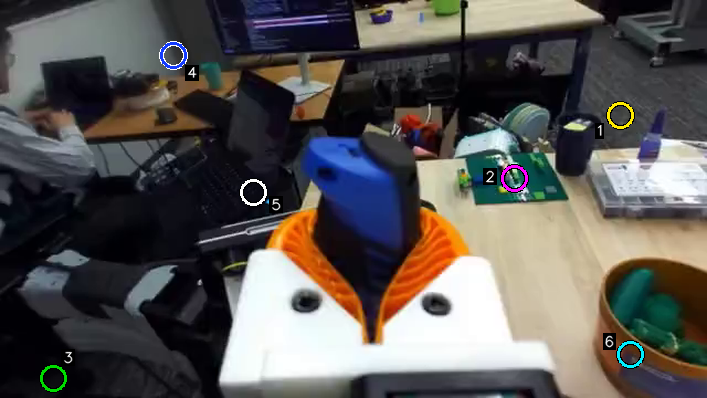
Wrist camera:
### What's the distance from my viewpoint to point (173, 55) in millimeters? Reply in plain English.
The range from the camera to point (173, 55) is 3263mm.

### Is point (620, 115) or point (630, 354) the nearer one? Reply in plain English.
In the depth comparison of point (620, 115) and point (630, 354), the closer one is point (630, 354).

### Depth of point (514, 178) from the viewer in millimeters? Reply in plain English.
Relative to the camera, point (514, 178) sits at a depth of 784mm.

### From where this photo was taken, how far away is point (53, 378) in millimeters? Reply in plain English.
From the lens, point (53, 378) is about 1576mm away.

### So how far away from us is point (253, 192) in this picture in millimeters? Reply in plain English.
The camera is separated from point (253, 192) by 834mm.

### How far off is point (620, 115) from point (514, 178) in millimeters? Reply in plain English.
Between point (514, 178) and point (620, 115), the distance is 2471mm.

